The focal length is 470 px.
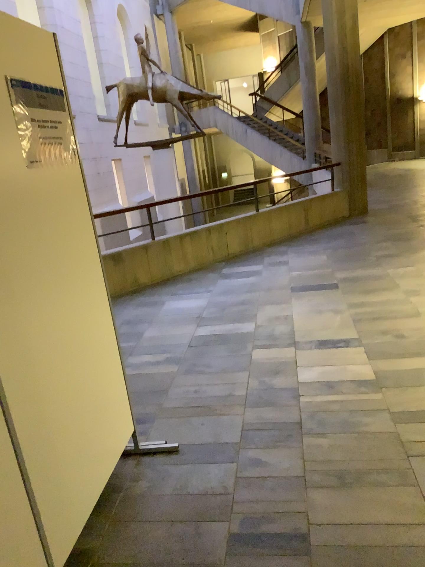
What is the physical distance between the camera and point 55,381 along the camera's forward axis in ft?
5.36

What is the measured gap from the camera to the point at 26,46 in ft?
5.40

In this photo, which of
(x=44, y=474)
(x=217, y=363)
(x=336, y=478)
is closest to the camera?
(x=44, y=474)

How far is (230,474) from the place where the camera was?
212 cm

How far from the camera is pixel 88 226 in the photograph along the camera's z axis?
2.07m

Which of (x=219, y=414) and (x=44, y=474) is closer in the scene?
(x=44, y=474)

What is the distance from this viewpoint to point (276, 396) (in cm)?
271

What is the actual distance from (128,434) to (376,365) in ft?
5.12

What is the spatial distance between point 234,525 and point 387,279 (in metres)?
3.18

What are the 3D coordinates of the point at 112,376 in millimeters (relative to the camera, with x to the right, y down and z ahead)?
(-452, 455, 2162)

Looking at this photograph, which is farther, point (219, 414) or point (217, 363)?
point (217, 363)

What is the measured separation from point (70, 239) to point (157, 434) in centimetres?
119

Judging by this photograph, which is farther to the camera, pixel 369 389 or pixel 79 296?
pixel 369 389

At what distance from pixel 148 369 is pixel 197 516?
1478 mm

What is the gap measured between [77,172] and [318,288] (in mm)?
3009

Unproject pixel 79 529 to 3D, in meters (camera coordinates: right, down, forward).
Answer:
(-0.50, 0.96, 1.79)

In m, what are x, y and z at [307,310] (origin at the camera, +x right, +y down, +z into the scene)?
(0.81, 0.27, 3.95)

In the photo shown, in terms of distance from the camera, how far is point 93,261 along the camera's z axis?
208cm

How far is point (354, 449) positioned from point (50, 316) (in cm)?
147

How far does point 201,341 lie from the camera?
367 centimetres

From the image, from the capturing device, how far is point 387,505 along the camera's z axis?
182 cm

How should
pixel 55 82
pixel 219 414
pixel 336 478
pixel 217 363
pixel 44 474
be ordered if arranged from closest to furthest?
pixel 44 474, pixel 55 82, pixel 336 478, pixel 219 414, pixel 217 363

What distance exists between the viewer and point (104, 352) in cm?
208
